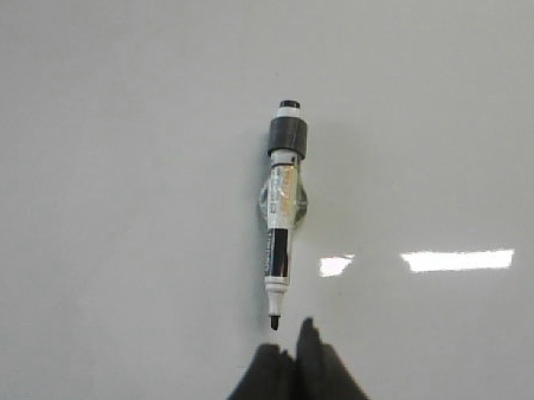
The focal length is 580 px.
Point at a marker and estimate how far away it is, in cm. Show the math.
Pixel: (288, 136)
Edge pixels: (284, 294), (287, 101)
Size in pixels = √((287 - 284)² + (294 - 101)²) = 193 px
Actual size ≈ 11.6 cm
Depth = focal length × actual size / size in pixels = 580 × 11.6 / 193 = 34.9 cm
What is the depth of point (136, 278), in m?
0.361
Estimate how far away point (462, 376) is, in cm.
35.6
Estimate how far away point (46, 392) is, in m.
0.350
